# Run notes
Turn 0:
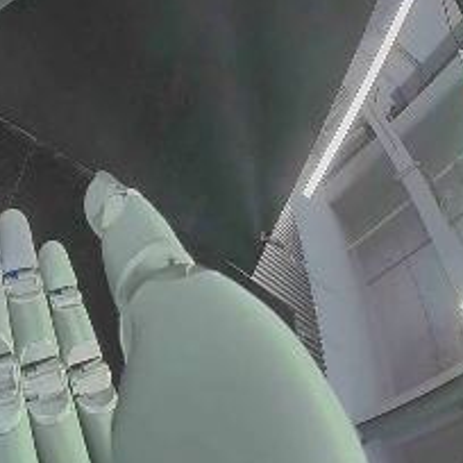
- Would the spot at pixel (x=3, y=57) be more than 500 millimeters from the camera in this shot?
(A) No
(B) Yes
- (B) Yes
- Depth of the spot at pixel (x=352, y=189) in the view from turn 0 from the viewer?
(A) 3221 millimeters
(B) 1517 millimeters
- (A) 3221 millimeters
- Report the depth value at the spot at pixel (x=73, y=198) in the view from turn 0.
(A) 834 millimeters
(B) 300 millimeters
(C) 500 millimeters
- (A) 834 millimeters
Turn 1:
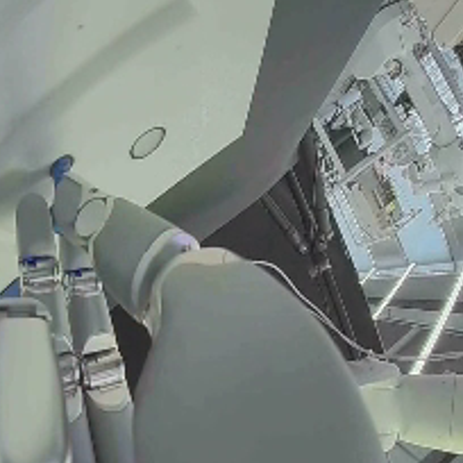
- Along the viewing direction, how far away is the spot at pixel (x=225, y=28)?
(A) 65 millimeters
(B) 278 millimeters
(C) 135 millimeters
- (C) 135 millimeters
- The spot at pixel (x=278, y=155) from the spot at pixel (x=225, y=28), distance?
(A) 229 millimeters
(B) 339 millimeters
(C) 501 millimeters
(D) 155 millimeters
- (B) 339 millimeters
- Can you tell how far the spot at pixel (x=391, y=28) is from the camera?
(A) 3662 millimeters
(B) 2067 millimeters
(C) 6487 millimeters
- (B) 2067 millimeters
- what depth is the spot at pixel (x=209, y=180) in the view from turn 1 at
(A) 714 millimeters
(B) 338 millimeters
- (B) 338 millimeters
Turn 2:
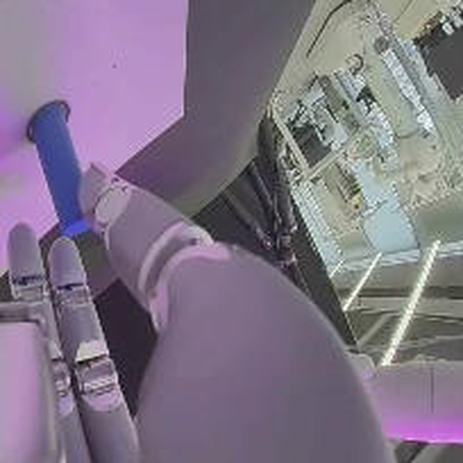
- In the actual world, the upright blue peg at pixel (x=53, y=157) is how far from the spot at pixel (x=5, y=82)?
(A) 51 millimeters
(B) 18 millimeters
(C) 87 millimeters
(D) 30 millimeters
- (D) 30 millimeters
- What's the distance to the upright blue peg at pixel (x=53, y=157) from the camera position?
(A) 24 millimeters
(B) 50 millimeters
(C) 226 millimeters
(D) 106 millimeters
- (D) 106 millimeters
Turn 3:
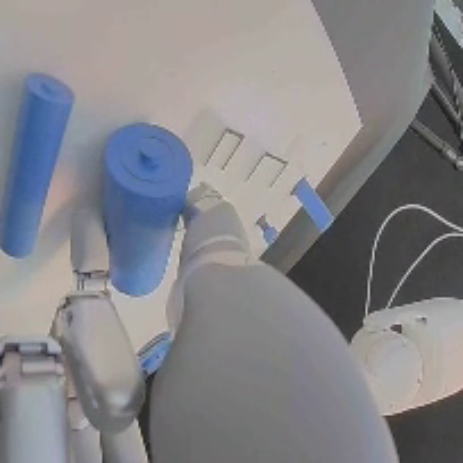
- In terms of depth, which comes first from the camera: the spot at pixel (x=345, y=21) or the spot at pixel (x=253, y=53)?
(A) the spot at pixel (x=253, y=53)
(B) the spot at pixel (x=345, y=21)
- (A) the spot at pixel (x=253, y=53)
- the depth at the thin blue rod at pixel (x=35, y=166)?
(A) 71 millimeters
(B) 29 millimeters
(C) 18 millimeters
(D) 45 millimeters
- (A) 71 millimeters
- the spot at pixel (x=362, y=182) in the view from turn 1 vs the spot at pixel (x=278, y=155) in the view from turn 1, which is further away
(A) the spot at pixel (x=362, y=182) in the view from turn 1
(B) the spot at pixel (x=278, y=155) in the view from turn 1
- (A) the spot at pixel (x=362, y=182) in the view from turn 1
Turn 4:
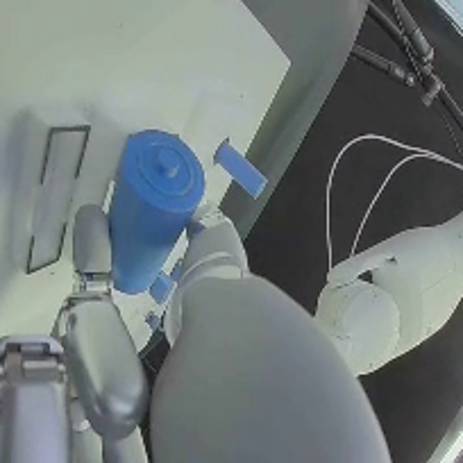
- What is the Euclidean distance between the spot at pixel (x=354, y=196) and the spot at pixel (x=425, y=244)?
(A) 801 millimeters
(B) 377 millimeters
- (B) 377 millimeters
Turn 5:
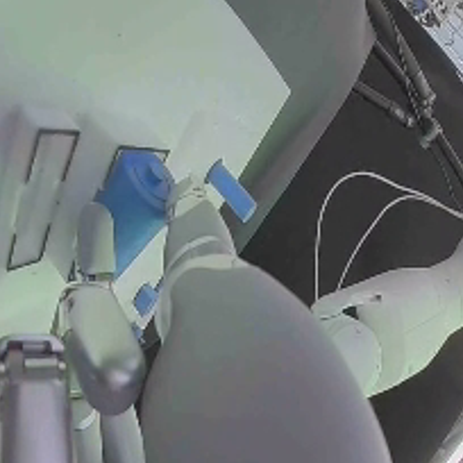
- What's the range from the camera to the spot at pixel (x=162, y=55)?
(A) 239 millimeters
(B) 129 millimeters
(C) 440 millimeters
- (B) 129 millimeters
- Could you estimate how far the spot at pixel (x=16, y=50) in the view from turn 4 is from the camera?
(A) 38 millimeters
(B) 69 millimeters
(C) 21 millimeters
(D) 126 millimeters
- (B) 69 millimeters
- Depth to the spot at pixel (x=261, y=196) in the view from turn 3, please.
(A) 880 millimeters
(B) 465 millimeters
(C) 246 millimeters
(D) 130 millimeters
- (C) 246 millimeters
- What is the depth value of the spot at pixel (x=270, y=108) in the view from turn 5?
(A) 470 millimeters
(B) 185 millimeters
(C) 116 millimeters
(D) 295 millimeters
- (D) 295 millimeters
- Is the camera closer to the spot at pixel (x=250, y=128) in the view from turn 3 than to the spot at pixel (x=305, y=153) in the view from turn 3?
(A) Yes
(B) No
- (A) Yes
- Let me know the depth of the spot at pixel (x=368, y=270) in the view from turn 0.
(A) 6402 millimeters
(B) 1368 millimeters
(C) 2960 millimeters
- (C) 2960 millimeters
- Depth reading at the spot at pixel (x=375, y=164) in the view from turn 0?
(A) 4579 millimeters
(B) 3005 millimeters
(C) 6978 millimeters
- (B) 3005 millimeters
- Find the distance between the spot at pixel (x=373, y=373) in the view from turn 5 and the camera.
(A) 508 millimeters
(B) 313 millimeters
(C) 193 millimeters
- (B) 313 millimeters
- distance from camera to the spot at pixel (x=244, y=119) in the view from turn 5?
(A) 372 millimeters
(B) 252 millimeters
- (B) 252 millimeters
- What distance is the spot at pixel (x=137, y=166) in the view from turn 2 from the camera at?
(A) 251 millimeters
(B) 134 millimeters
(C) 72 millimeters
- (A) 251 millimeters
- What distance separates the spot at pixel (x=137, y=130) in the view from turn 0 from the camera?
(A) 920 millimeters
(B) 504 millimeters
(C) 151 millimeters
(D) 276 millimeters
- (A) 920 millimeters
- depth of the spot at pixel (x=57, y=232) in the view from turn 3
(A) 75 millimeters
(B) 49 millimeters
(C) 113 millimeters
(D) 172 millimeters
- (C) 113 millimeters
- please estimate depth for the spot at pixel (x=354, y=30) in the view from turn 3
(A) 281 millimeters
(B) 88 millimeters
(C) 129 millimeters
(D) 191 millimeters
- (D) 191 millimeters
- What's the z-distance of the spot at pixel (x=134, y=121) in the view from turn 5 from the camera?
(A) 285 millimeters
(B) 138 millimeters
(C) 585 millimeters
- (B) 138 millimeters
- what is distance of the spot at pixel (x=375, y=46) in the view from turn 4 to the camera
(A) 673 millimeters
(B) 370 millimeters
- (A) 673 millimeters
